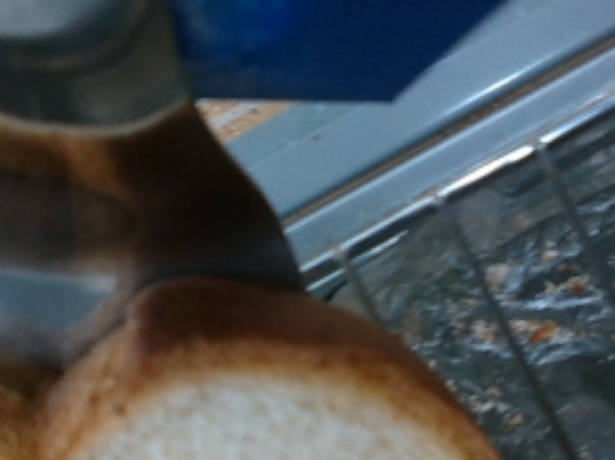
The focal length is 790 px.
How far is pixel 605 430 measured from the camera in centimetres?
19.6

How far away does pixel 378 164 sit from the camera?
0.186 meters

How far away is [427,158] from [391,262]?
26 millimetres

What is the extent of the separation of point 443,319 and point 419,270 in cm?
1.4

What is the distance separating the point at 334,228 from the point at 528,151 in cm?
4.8

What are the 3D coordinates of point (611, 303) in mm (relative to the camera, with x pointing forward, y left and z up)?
(195, -75, -18)

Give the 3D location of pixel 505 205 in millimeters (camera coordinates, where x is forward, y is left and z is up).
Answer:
(188, -47, 6)

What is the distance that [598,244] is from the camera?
194 millimetres

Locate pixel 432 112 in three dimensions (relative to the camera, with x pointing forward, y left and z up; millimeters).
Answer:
(188, -30, 28)

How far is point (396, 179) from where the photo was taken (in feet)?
0.598

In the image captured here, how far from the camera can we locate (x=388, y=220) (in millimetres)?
186

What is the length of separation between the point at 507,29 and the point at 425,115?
0.028 meters

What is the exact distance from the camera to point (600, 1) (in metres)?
0.190

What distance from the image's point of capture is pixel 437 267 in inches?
7.45

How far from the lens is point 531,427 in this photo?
19.5 centimetres

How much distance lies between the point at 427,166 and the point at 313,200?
2.8 cm

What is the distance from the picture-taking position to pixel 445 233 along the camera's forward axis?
0.188 m
